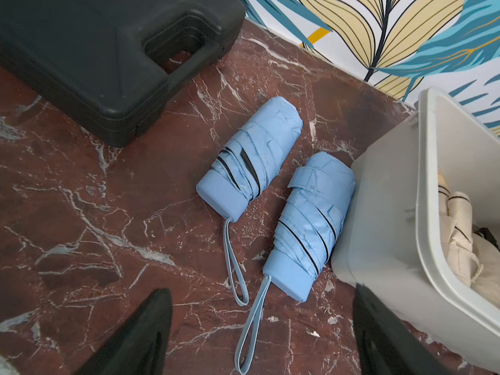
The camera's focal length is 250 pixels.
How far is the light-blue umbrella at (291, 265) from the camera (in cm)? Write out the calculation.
Real size ≈ 5.6 cm
Endpoints: (267, 258), (318, 274)
Size in the image = √((318 − 267)² + (274 − 258)²) = 53 px
Depth = focal length × real size / size in the image = 250 × 5.6 / 53 = 26.4 cm
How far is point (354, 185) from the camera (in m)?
0.318
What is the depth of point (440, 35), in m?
0.446
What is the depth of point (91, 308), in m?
0.196
